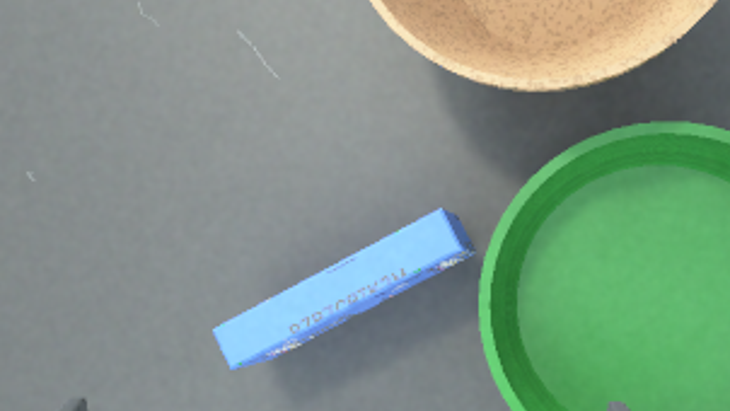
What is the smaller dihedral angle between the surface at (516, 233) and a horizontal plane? About 74°
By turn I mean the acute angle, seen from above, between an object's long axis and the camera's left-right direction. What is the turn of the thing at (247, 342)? About 27°
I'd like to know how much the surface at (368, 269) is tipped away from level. About 0°
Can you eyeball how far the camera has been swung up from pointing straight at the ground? About 14°
